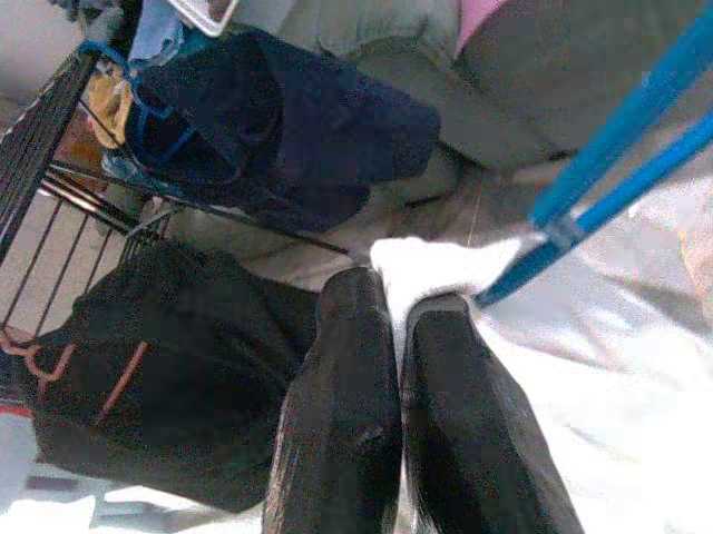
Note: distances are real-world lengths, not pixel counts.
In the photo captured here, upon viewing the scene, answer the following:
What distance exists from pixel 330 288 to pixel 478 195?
0.989 metres

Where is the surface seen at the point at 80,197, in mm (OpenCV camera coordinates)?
(-741, -184, 1201)

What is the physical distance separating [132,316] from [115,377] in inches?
3.82

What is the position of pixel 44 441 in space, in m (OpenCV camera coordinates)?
(-0.379, 0.210, 0.544)

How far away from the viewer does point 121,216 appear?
50.12 inches

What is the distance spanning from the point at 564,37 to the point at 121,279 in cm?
60.4

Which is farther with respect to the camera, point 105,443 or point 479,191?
point 479,191

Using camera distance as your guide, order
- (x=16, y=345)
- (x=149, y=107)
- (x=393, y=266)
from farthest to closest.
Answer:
(x=149, y=107), (x=16, y=345), (x=393, y=266)

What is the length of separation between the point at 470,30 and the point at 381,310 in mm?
624

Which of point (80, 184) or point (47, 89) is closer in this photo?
point (47, 89)

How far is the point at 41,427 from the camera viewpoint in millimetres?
537

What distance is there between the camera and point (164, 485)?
2.057 feet

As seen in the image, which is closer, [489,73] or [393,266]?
[393,266]

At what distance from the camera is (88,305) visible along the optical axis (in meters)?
0.492

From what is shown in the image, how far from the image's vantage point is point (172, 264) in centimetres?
50.1

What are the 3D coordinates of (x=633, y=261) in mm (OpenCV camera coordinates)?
(455, -7, 749)

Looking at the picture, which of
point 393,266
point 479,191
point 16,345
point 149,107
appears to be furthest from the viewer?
point 479,191

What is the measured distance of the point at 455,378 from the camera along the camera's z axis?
0.206 ft

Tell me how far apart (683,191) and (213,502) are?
89.2cm

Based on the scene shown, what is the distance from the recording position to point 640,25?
1.742 feet

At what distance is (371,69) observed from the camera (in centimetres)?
70.7

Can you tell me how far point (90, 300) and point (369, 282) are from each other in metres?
0.505

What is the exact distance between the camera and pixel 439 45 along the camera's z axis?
0.636 meters
